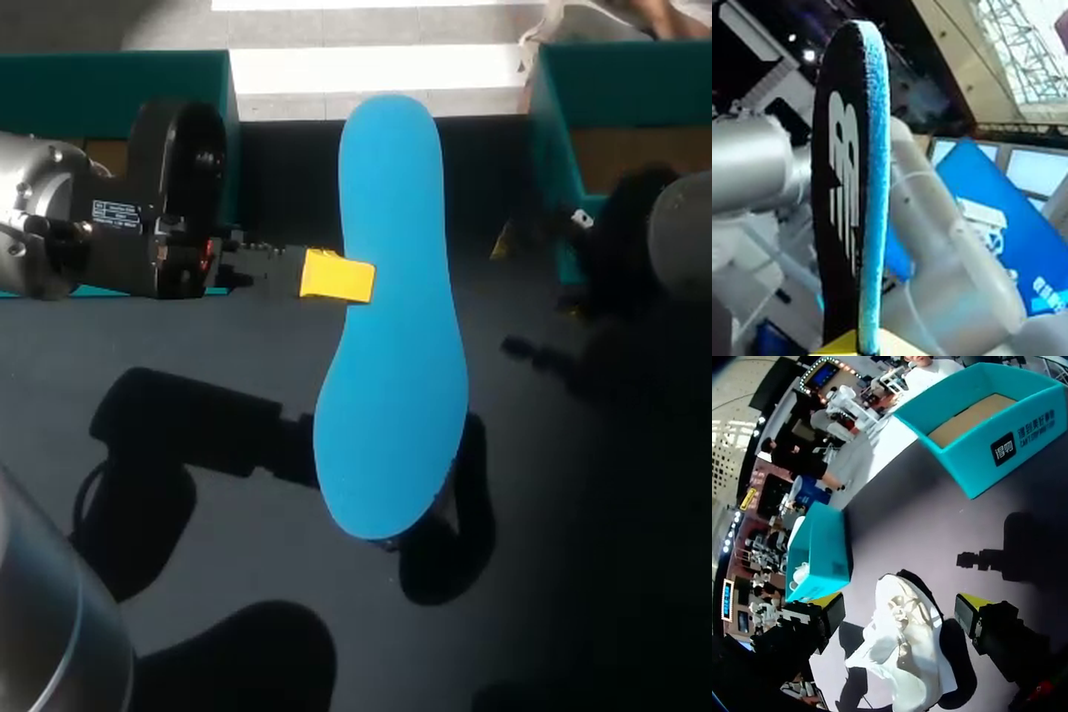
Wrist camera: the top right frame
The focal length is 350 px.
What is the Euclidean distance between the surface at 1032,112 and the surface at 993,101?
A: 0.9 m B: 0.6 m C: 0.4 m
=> A: 0.9 m
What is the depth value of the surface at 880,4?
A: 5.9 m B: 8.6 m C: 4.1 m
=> A: 5.9 m
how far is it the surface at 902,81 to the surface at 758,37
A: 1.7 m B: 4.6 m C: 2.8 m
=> C: 2.8 m
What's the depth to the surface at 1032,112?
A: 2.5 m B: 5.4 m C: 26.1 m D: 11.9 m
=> B: 5.4 m
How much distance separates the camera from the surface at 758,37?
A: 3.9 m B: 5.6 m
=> B: 5.6 m
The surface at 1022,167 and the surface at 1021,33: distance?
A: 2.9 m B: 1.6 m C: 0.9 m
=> A: 2.9 m
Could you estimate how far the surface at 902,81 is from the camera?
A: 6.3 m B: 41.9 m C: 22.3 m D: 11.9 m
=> A: 6.3 m
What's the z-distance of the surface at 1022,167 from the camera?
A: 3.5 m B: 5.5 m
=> A: 3.5 m
